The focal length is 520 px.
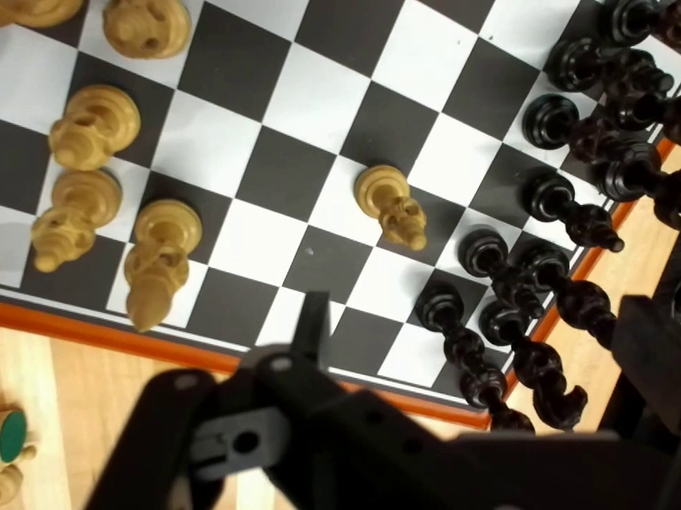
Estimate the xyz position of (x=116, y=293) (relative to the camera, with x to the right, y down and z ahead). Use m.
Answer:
(-0.113, 0.020, 0.274)

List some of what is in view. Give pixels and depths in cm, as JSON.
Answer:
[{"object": "chessboard", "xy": [279, 167], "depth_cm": 25.9}]

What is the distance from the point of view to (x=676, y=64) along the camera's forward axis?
0.878 ft

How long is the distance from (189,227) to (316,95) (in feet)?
0.285

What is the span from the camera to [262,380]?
110mm

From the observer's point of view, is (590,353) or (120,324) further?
(590,353)

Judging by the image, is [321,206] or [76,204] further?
[321,206]

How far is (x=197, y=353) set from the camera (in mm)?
303

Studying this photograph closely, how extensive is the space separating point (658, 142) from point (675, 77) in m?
0.035

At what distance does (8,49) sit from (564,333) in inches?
13.77

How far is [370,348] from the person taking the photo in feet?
1.037

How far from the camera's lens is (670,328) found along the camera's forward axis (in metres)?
0.127

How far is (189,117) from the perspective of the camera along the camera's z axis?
24.2cm

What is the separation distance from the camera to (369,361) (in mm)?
320

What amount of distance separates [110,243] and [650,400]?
9.33 inches

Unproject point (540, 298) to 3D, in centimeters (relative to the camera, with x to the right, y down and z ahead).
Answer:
(12.7, 2.8, 32.0)

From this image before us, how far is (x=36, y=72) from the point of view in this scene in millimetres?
226

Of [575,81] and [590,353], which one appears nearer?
[575,81]
